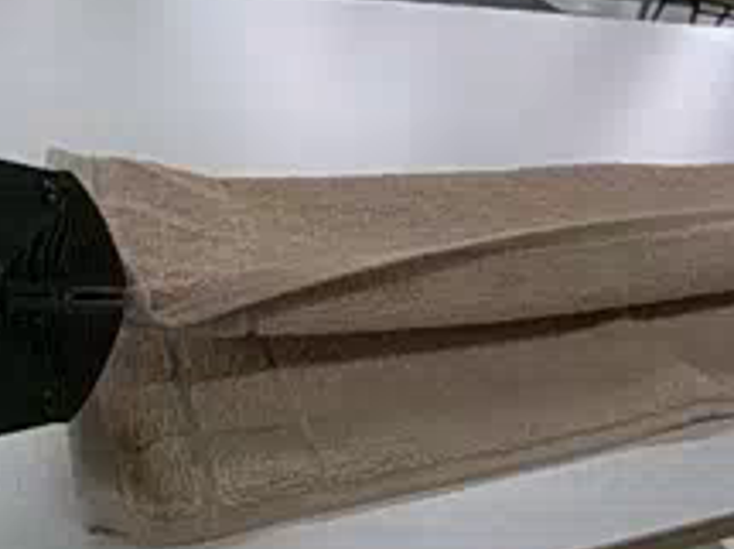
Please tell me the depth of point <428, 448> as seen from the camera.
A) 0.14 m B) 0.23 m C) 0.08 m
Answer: B) 0.23 m
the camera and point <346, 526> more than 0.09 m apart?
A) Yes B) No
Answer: A) Yes
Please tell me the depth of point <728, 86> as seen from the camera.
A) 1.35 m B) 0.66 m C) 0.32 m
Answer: B) 0.66 m
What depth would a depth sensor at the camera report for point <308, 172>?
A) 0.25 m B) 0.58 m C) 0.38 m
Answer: C) 0.38 m
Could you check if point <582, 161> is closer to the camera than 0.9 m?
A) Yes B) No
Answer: A) Yes
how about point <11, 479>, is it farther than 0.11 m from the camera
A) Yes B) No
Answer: A) Yes
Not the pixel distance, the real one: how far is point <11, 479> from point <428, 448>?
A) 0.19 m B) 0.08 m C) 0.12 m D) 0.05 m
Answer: C) 0.12 m
